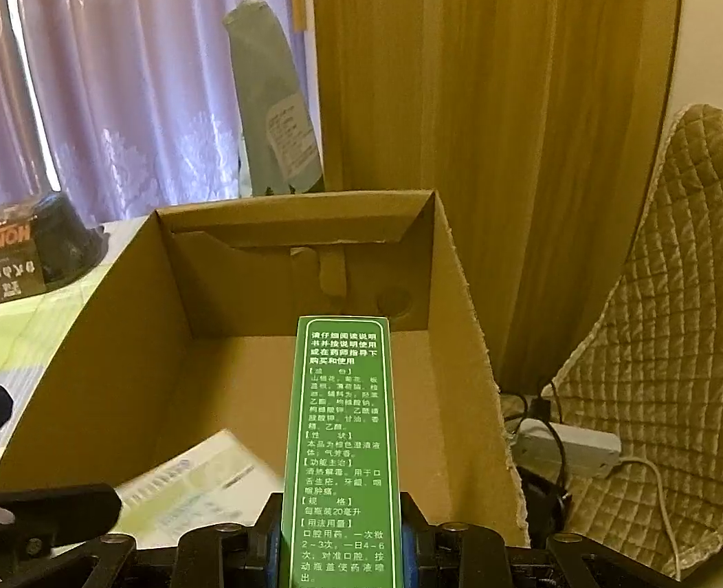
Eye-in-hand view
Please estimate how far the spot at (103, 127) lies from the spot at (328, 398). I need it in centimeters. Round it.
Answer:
154 cm.
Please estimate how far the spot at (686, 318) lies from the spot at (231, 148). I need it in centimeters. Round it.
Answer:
127 cm.
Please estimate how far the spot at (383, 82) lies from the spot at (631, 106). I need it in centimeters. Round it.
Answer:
36 cm.
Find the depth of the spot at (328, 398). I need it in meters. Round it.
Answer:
0.13 m.
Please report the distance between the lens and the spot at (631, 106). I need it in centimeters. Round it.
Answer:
64 cm.
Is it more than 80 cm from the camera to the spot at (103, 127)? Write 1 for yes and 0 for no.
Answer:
1
